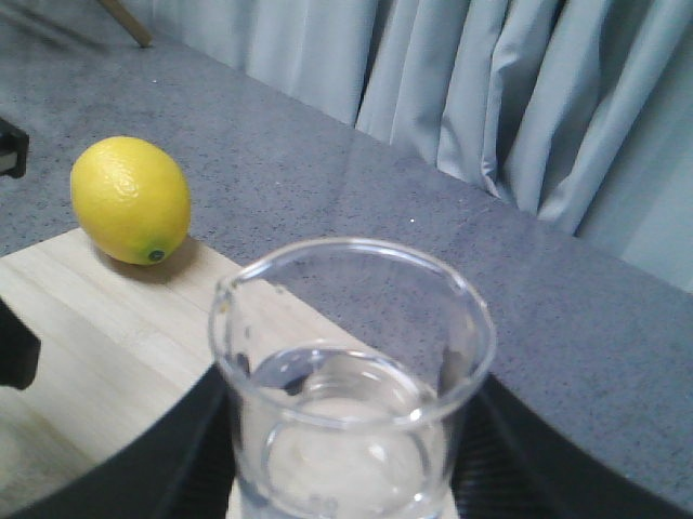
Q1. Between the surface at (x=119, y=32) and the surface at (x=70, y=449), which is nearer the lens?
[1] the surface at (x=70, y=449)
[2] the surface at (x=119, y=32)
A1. [1]

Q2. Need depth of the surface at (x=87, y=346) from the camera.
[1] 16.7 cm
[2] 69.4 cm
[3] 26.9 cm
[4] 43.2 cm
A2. [3]

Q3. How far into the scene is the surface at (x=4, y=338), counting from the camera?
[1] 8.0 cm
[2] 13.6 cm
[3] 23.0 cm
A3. [2]

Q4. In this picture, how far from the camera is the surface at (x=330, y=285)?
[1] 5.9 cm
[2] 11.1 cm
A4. [2]

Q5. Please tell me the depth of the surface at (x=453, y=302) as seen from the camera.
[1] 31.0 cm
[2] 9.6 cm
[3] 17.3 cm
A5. [2]

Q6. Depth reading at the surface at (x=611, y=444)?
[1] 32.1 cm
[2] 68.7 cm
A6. [1]

